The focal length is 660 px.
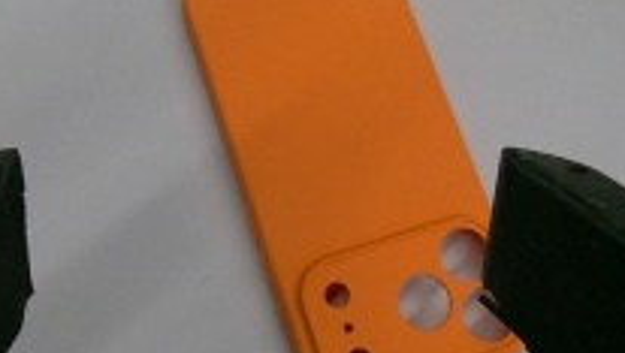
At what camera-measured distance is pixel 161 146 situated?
0.683 feet

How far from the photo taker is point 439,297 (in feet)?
0.685

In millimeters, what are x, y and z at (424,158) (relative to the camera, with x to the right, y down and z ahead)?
(35, -6, 218)

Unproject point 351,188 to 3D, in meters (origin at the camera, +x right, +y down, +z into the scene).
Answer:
(0.011, 0.004, 0.209)

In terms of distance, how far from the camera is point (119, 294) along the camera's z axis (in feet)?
0.635

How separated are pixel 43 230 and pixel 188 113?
2.37 inches

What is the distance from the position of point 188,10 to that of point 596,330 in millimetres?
168

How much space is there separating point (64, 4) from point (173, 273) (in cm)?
9.7

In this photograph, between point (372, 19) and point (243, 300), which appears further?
point (372, 19)

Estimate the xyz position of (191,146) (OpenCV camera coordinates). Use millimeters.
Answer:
(-40, -10, 211)

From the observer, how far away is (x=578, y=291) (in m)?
0.078

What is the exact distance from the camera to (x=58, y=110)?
0.202 m

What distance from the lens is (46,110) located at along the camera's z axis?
0.201 meters

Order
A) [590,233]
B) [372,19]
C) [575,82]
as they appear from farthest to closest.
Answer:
[575,82] > [372,19] > [590,233]

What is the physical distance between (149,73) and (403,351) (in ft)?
0.390

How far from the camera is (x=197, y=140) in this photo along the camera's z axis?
212 mm

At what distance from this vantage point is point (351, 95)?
21.7cm

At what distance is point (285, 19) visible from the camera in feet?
0.714

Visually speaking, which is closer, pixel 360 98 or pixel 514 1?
pixel 360 98

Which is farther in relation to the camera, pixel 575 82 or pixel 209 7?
pixel 575 82

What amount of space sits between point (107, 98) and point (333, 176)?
77 millimetres

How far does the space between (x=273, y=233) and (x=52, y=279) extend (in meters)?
0.069

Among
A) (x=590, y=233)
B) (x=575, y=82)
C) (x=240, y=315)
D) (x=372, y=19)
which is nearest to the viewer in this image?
(x=590, y=233)
